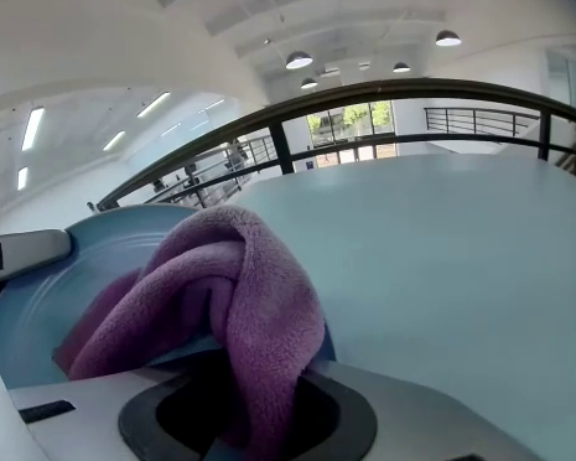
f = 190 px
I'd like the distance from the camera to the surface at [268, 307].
2.9in
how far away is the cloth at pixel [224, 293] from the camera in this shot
3.1in
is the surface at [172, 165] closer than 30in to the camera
no
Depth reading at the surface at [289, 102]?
27.9in
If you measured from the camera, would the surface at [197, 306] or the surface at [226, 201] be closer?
the surface at [197, 306]
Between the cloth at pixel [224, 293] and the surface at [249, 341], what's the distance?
1.0in
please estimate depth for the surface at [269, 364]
2.6in
